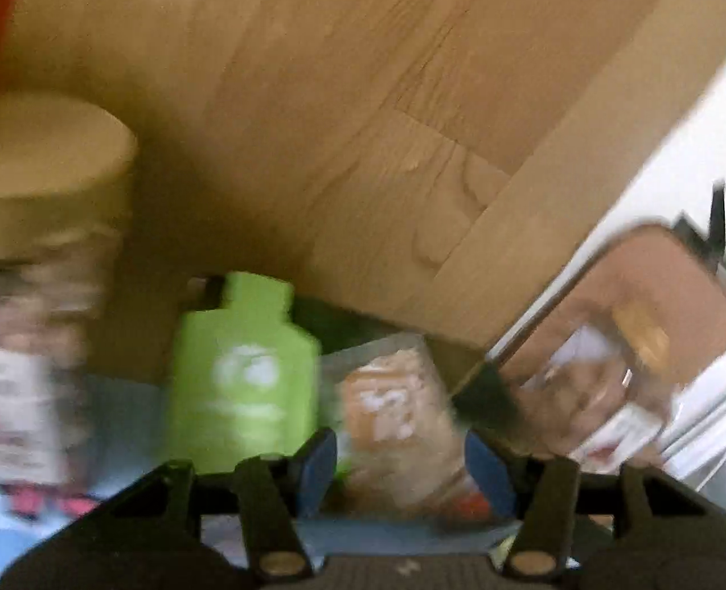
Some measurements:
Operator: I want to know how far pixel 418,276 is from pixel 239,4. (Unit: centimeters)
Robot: Around 20.9 cm.
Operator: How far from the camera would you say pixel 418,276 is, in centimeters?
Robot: 29.5 cm or so.
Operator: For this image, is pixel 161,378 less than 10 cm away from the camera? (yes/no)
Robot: No.
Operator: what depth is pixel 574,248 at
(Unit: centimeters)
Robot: 29.6 cm.
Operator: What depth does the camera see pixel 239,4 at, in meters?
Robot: Approximately 0.165 m.
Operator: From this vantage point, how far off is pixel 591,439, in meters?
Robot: About 0.260 m from the camera.
